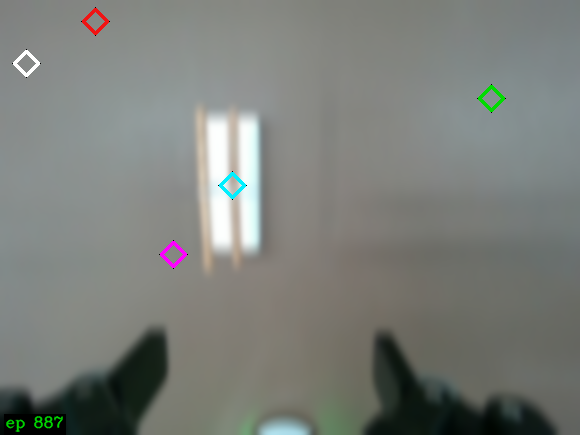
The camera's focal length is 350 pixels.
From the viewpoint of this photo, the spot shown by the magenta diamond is 670 millimeters away.
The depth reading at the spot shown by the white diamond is 616 millimeters.
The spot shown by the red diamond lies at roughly 601 millimeters from the camera.
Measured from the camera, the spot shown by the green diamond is 599 millimeters away.
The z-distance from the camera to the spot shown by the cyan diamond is 551 millimeters.
